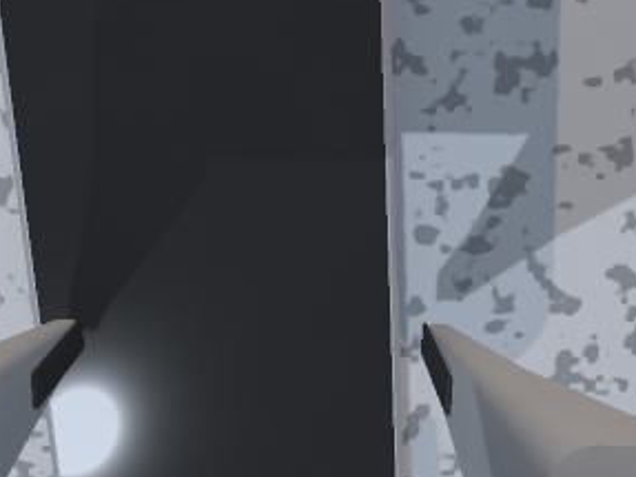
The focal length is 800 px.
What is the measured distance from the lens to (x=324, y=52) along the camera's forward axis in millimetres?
157

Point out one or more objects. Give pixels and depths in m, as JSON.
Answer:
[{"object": "phone", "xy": [211, 214], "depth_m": 0.163}]

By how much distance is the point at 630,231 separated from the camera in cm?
17.5

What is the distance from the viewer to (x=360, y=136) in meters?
0.16

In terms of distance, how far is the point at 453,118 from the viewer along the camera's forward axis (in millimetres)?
169

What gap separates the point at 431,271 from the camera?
0.577 ft

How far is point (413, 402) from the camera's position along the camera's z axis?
18.2 centimetres

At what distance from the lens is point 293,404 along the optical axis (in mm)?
173
